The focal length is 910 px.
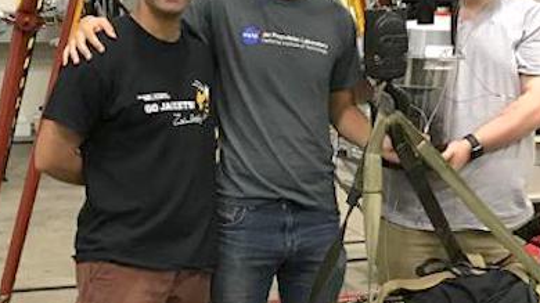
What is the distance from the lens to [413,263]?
2520 mm

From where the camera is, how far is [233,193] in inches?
89.6

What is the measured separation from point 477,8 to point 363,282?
2.38 metres

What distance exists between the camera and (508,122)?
7.69 ft

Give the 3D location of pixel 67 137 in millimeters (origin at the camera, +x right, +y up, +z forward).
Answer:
(-458, 31, 2059)

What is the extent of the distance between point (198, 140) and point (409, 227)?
2.27 feet

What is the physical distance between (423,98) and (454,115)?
0.31m

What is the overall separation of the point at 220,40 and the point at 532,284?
0.94 m

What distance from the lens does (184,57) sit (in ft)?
7.03

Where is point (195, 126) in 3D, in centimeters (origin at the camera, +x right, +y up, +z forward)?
(-18, 6, 215)

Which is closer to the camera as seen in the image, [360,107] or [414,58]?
[414,58]

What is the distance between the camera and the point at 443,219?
2.19 metres

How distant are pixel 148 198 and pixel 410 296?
2.19 ft

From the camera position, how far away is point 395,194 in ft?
8.36

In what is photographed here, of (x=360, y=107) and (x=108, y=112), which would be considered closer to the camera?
(x=108, y=112)

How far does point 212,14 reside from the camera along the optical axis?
2.26 meters

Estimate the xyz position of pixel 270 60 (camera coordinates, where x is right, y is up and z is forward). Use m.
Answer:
(0.00, 0.22, 2.23)

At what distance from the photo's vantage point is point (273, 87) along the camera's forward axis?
224 cm

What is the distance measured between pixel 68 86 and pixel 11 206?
4726 millimetres

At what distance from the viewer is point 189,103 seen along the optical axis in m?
2.13
